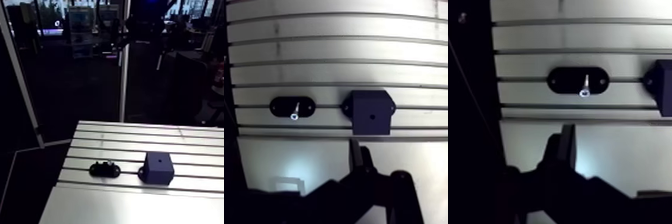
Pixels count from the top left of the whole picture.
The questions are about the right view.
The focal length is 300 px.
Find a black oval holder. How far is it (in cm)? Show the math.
Position in the image: (577, 80)
Edges: (546, 81), (609, 81)
Apparent span = 609 − 546 = 63 px
Actual span ≈ 10.6 cm
Distance = focal length × actual span / apparent span = 300 × 10.6 / 63 = 50.5 cm
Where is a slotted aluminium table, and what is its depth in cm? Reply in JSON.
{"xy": [657, 17], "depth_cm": 46.8}
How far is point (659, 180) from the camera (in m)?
0.56
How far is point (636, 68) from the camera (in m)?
0.50
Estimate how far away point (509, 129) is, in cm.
53.5
